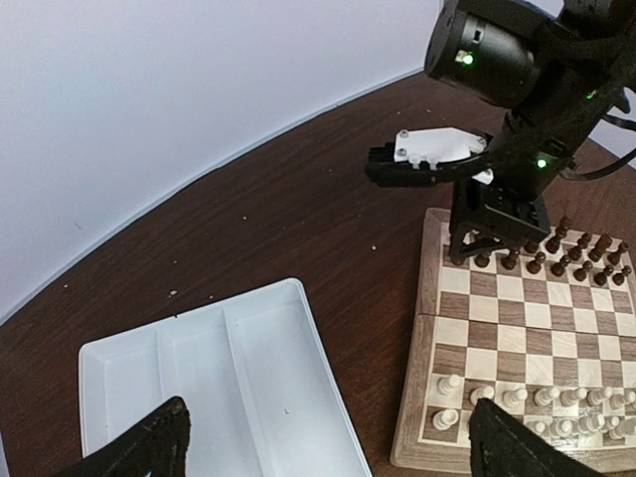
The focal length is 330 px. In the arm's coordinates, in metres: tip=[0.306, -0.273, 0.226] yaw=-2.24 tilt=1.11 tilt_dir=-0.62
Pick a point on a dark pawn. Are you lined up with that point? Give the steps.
Dark pawn: at (533, 267)
Going straight down, the gripper lands at: (353, 457)
Offset right in the picture ≈ 0.203 m
Offset up in the picture ≈ 0.167 m
Picture right, in the arm's axes = (cos(yaw), sin(yaw)) = (cos(-2.24), sin(-2.24)) = (-0.620, -0.784)
Picture up, in the arm's axes = (-sin(yaw), cos(yaw)) = (0.784, -0.620)
Move = offset right × picture right + offset up × picture up = 0.203 × (-0.620, -0.784) + 0.167 × (0.784, -0.620) = (0.005, -0.263) m
Target = tip + move = (0.306, -0.273) + (0.005, -0.263) = (0.311, -0.536) m
Distance to move = √(0.005² + (-0.263)²) = 0.263 m
Lined up (within 0.02 m)? 0.263 ≥ 0.02, so no
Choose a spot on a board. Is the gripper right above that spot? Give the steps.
Board: at (502, 328)
Going straight down, the gripper lands at: (353, 457)
Offset right in the picture ≈ 0.149 m
Offset up in the picture ≈ 0.105 m
Picture right, in the arm's axes = (cos(yaw), sin(yaw)) = (cos(-2.24), sin(-2.24)) = (-0.620, -0.784)
Picture up, in the arm's axes = (-sin(yaw), cos(yaw)) = (0.784, -0.620)
Move = offset right × picture right + offset up × picture up = 0.149 × (-0.620, -0.784) + 0.105 × (0.784, -0.620) = (-0.010, -0.182) m
Target = tip + move = (0.306, -0.273) + (-0.010, -0.182) = (0.296, -0.455) m
Distance to move = √((-0.010)² + (-0.182)²) = 0.182 m
Lined up (within 0.02 m)? 0.182 ≥ 0.02, so no
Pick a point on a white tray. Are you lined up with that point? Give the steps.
White tray: at (243, 358)
Going straight down, the gripper lands at: (353, 457)
Offset right in the picture ≈ -0.110 m
Offset up in the picture ≈ 0.097 m
Picture right, in the arm's axes = (cos(yaw), sin(yaw)) = (cos(-2.24), sin(-2.24)) = (-0.620, -0.784)
Picture up, in the arm's axes = (-sin(yaw), cos(yaw)) = (0.784, -0.620)
Move = offset right × picture right + offset up × picture up = -0.110 × (-0.620, -0.784) + 0.097 × (0.784, -0.620) = (0.144, 0.026) m
Target = tip + move = (0.306, -0.273) + (0.144, 0.026) = (0.450, -0.247) m
Distance to move = √(0.144² + 0.026²) = 0.146 m
Lined up (within 0.02 m)? 0.146 ≥ 0.02, so no
